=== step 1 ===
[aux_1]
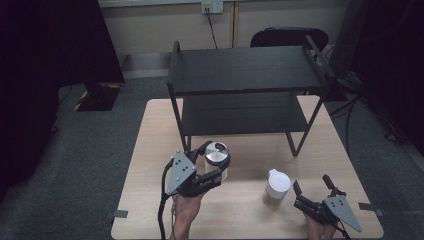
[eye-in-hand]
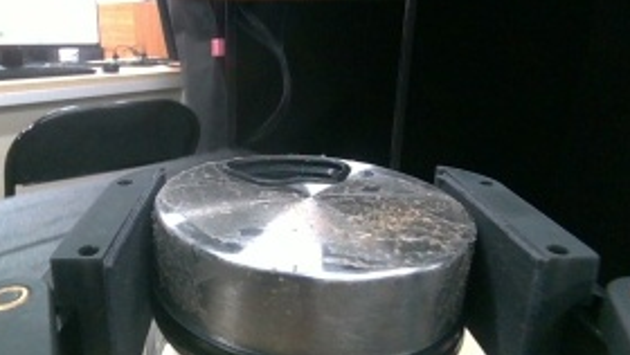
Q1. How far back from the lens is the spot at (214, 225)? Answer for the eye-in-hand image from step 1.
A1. Its depth is about 7.8 cm.

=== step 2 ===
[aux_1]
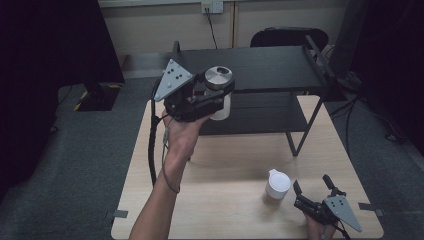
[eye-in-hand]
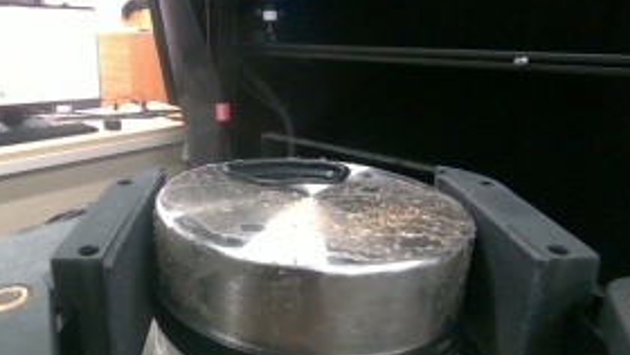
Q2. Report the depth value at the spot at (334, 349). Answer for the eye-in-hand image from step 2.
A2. About 7.2 cm from the camera.

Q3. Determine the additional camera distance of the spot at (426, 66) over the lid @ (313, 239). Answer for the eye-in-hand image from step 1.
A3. Around 126.6 cm deeper.

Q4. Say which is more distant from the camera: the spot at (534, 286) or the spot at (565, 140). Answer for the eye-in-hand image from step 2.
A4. The spot at (565, 140) is the more distant one.

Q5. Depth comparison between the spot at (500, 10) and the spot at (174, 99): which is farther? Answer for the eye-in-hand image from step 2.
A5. The spot at (174, 99) is farther.

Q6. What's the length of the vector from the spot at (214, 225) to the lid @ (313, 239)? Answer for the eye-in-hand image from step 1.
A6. Close to 1.6 cm.

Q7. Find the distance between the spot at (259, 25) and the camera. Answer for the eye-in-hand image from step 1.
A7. Its depth is about 162.2 cm.

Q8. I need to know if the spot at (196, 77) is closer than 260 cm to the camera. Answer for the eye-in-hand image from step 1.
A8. Yes.

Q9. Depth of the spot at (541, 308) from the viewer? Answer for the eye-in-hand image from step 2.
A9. The spot at (541, 308) sits about 7.8 cm away.

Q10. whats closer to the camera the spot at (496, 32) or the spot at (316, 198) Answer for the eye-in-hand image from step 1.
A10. The spot at (316, 198) is the nearer one.

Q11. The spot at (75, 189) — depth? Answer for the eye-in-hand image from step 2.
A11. Approximately 158.5 cm.

